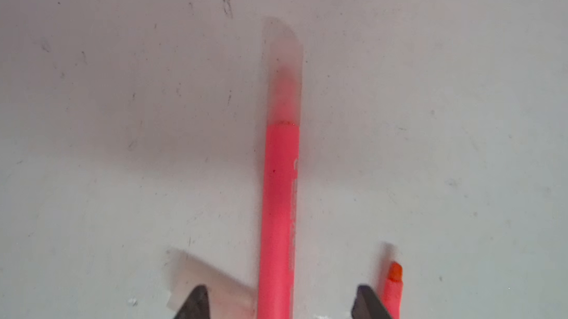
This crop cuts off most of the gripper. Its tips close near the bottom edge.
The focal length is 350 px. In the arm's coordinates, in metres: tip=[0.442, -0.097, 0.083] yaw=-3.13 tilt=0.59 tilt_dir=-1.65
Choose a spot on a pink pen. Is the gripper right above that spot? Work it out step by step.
Pink pen: at (277, 235)
Going straight down, the gripper lands at: (270, 255)
Error right in the image: about 0.003 m
Error up in the image: about 0.008 m
Image right, in the arm's axes = (cos(yaw), sin(yaw)) = (cos(-3.13), sin(-3.13)) = (-1.000, -0.012)
Image up, in the arm's axes = (-sin(yaw), cos(yaw)) = (0.012, -1.000)
Move = error right * image right + error up * image up = 0.003 * (-1.000, -0.012) + 0.008 * (0.012, -1.000) = (-0.003, -0.008) m
Target = tip + move = (0.442, -0.097) + (-0.003, -0.008) = (0.439, -0.105) m
Distance to move = sqrt((-0.003)^2 + (-0.008)^2) = 0.009 m
Lined up (within 0.02 m)? 0.009 < 0.02, so yes
